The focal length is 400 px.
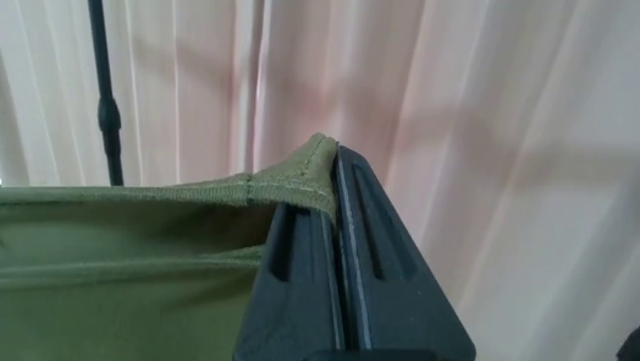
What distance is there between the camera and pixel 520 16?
1.634ft

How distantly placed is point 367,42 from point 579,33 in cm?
26.0

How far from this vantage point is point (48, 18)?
2.510 ft

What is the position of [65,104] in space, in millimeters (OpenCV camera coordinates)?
(-577, -172, 860)

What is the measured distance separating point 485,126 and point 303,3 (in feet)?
1.056

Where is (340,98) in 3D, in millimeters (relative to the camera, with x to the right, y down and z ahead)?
(31, -127, 615)

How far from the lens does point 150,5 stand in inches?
26.10

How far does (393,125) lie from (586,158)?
26.3cm

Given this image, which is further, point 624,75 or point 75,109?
point 75,109

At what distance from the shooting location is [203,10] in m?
0.636

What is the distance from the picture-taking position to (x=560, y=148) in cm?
55.2

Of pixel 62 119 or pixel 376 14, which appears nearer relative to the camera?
pixel 376 14

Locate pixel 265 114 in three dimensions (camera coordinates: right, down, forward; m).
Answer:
(-0.095, -0.116, 0.690)

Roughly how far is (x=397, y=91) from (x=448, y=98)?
2.99 inches

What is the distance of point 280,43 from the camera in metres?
0.631

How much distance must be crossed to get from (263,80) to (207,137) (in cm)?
18.5

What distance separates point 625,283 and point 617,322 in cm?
7.5

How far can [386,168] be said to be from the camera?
0.674 meters

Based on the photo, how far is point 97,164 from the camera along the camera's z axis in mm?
950

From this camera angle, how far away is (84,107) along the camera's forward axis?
0.827m

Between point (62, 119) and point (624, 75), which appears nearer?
point (624, 75)
